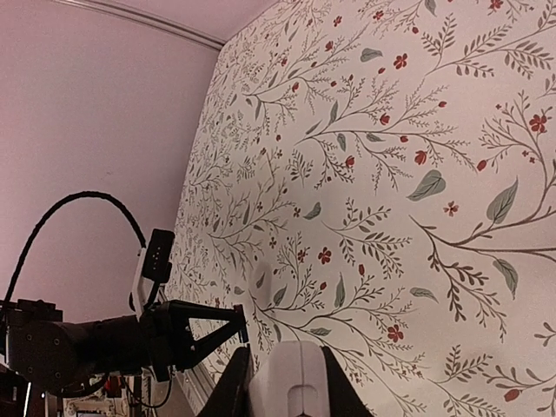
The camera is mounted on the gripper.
Prompt: Under 40 cm from the camera, the surface at (76, 106)?
Response: no

Prompt: Under 30 cm from the camera, the surface at (43, 147)?
Response: no

Prompt: Under 90 cm from the camera, the surface at (51, 134)?
Response: yes

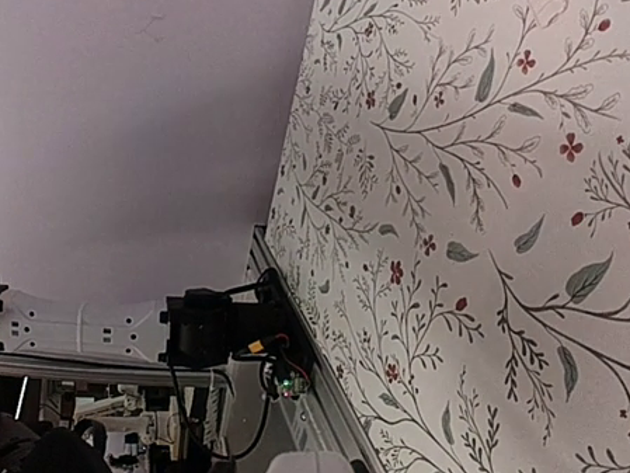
Prompt: Under 27 cm from the camera, the surface at (108, 176)?
Response: no

Prompt: Under 100 cm from the camera, the surface at (288, 122)?
Response: yes

Prompt: Under 10 cm from the camera, the surface at (514, 75)?
Response: no

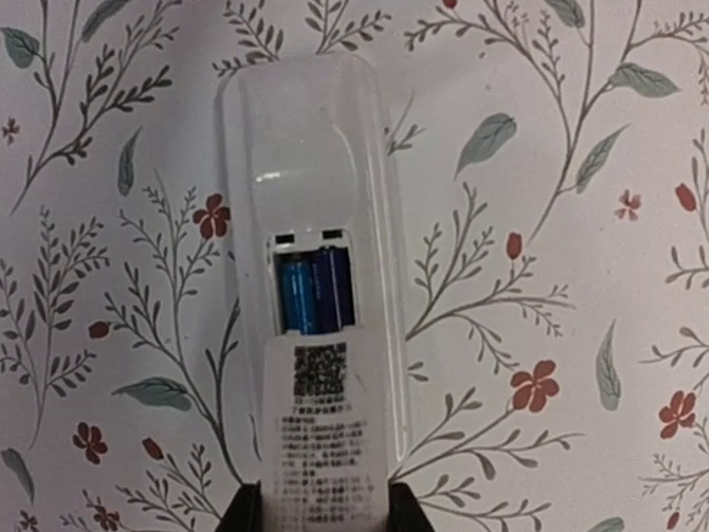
Prompt: Under 7.1 cm from the camera, the surface at (156, 33)?
Response: no

Prompt: Under 4.6 cm from the camera, the surface at (305, 512)?
Response: no

Prompt: Under 40 cm from the camera, the surface at (45, 475)?
Response: yes

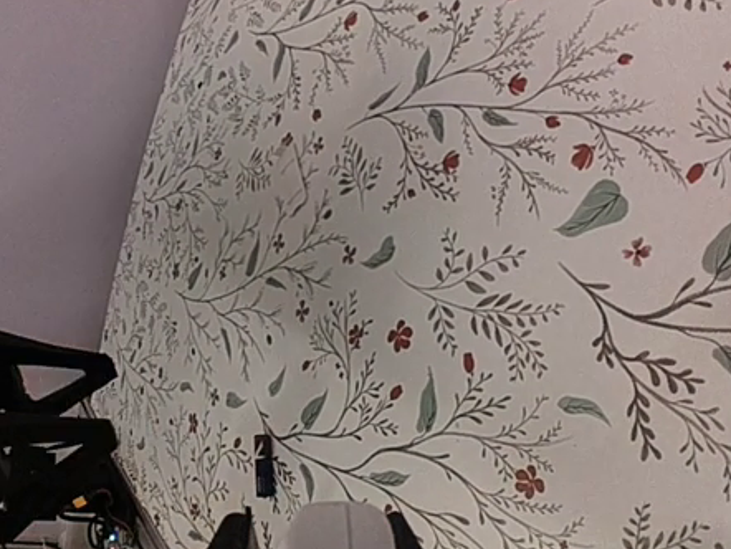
Prompt: Under 80 cm from the camera, the surface at (229, 356)?
Response: yes

Prompt: Under 100 cm from the camera, the surface at (134, 71)?
Response: yes

Prompt: Under 51 cm from the camera, the surface at (351, 351)?
Response: yes

